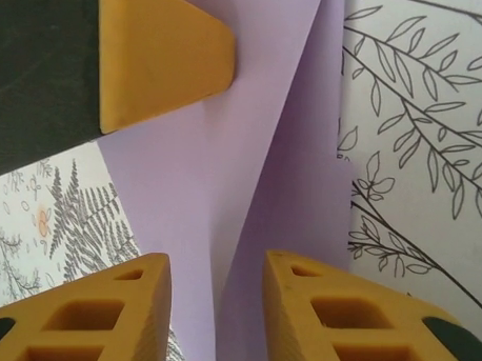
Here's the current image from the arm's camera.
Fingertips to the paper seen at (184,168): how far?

About 4.3 centimeters from the paper seen at (184,168).

